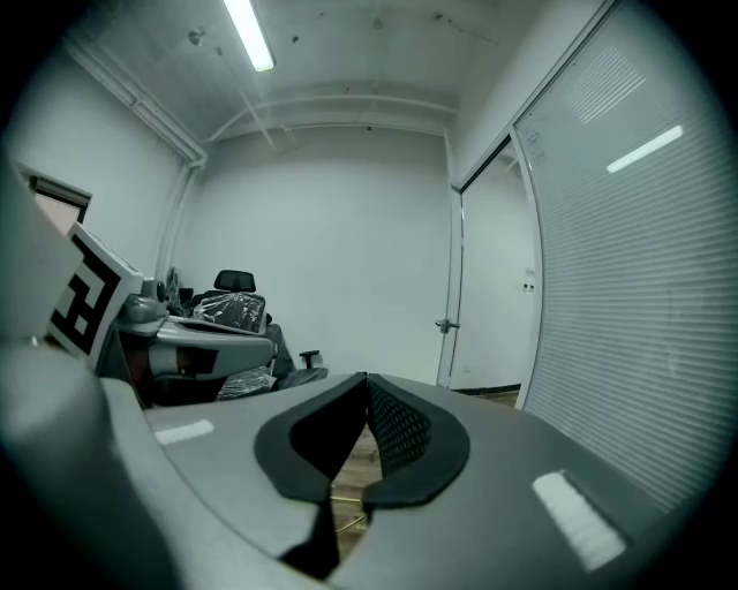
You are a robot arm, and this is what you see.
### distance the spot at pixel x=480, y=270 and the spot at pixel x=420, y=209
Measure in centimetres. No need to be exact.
About 90 cm.

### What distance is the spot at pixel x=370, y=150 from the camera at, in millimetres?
About 1656 mm.

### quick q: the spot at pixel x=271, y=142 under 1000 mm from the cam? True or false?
False.

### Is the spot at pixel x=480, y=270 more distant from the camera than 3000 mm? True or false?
False.

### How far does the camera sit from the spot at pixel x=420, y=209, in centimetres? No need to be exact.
About 164 cm.

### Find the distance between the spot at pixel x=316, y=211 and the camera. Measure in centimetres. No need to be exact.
About 163 cm.

